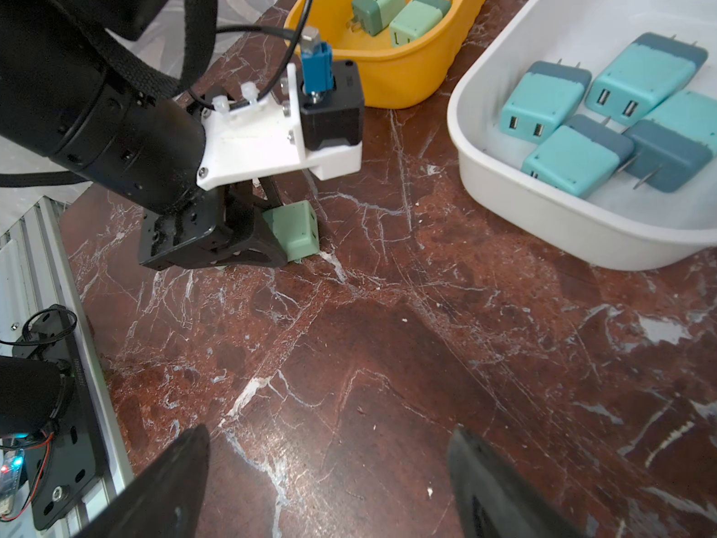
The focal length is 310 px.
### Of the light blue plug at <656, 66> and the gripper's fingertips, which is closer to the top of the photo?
The light blue plug at <656, 66> is closer to the top edge than the gripper's fingertips.

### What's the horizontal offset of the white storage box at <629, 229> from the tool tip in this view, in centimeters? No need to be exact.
Close to 14 cm to the right.

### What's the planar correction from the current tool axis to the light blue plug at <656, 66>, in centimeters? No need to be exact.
It's 21 cm to the right and 11 cm up in the gripper's frame.

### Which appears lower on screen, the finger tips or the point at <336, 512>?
The point at <336, 512> is lower in the image.

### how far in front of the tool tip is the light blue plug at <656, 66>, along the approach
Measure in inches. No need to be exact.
Looks like 7 in.

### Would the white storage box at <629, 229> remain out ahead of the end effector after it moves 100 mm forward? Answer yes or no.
no

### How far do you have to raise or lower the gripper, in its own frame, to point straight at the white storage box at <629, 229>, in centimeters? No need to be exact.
It's 4 cm up in the gripper's frame.

